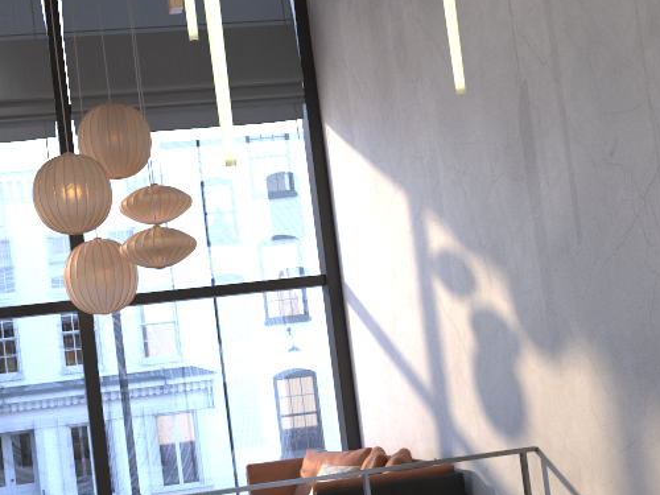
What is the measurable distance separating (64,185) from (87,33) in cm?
212

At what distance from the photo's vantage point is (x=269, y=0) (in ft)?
28.8

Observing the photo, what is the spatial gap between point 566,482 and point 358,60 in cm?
346

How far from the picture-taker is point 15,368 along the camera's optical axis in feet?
26.7

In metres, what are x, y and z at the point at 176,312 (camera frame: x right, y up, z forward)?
(-1.12, -0.47, 8.47)

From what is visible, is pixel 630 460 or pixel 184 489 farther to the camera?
pixel 184 489

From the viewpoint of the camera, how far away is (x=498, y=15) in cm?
547

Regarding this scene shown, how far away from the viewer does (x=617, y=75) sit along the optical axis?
4.47 m

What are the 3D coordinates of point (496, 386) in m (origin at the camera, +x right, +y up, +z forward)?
(0.83, -0.69, 5.86)

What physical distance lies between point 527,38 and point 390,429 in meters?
3.33

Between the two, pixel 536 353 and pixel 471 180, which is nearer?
pixel 536 353

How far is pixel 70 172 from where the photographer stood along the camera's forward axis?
669 cm

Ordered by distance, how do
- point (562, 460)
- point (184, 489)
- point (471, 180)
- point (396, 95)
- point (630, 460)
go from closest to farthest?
point (630, 460)
point (562, 460)
point (471, 180)
point (396, 95)
point (184, 489)

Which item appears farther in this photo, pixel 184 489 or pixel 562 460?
pixel 184 489

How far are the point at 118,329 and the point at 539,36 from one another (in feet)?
14.2

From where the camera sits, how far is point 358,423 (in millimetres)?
8480

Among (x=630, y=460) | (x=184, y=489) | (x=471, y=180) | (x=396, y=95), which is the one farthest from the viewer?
(x=184, y=489)

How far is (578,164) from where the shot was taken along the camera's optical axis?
4819 millimetres

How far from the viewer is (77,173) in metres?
6.69

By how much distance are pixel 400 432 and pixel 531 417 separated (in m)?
2.10

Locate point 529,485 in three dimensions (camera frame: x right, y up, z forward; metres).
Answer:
(0.92, -1.10, 5.42)

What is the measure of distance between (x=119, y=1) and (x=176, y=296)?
217 cm

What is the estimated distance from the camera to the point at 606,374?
4736mm
